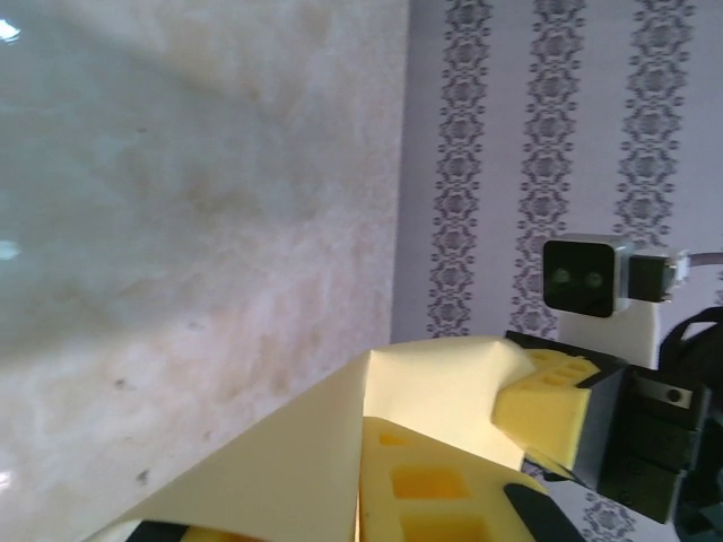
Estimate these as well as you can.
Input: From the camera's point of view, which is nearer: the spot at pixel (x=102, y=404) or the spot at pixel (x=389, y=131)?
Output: spot at pixel (x=102, y=404)
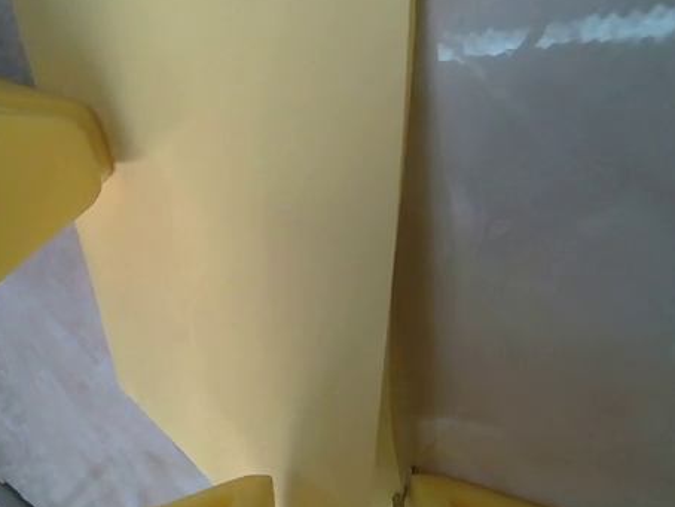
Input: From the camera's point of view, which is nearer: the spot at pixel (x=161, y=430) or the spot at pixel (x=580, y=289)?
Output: spot at pixel (x=580, y=289)
